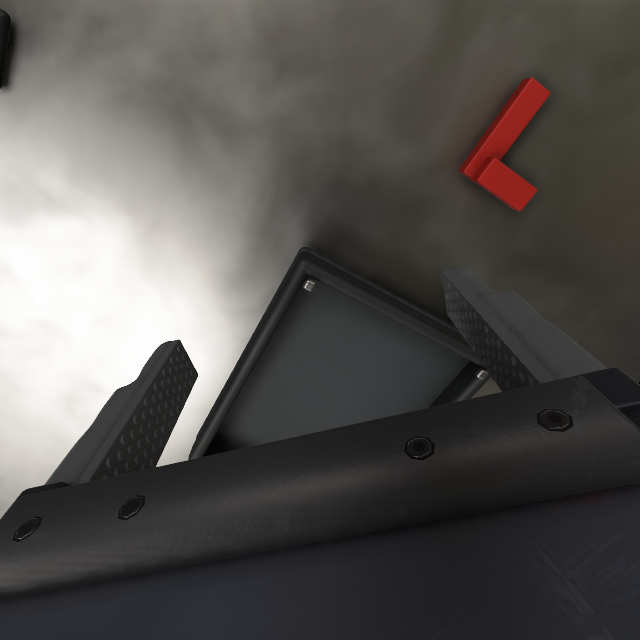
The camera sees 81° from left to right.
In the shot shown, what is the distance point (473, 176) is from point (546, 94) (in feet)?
0.14

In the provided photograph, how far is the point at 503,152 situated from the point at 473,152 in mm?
13

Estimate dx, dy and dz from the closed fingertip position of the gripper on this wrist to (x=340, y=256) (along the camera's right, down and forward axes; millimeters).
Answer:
(15, -38, 48)

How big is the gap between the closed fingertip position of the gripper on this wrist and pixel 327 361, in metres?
0.07

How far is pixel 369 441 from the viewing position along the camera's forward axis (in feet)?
0.21

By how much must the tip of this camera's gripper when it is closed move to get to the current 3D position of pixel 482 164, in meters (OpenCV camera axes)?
(0.080, -0.076, 0.018)

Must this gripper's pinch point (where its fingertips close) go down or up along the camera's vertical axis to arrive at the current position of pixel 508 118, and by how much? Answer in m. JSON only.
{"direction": "up", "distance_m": 0.093}

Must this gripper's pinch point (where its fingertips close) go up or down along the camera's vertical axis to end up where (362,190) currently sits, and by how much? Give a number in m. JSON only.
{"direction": "up", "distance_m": 0.068}

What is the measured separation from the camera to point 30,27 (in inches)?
6.14

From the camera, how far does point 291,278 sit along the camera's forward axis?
183mm

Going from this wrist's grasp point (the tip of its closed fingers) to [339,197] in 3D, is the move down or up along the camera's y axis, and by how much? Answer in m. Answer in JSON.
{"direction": "up", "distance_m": 0.065}

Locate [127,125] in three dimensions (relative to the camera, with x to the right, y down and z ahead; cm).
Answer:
(-9.0, -9.1, 17.3)

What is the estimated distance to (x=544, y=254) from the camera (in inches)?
8.08

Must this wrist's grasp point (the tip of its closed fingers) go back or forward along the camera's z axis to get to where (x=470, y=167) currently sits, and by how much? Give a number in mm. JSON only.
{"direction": "forward", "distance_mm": 20}

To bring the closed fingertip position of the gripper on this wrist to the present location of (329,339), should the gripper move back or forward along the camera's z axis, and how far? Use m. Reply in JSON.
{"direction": "forward", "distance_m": 0.063}

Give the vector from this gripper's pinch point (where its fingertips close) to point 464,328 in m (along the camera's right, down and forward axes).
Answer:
(0.055, 0.000, -0.025)

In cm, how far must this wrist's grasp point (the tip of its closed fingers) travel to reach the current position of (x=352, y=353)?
7.4

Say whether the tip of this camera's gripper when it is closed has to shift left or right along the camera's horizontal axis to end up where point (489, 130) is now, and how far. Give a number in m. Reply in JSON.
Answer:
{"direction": "right", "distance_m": 0.082}

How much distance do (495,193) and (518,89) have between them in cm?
4.5

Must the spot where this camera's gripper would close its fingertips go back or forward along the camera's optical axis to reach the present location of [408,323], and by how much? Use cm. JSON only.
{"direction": "forward", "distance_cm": 3.9}
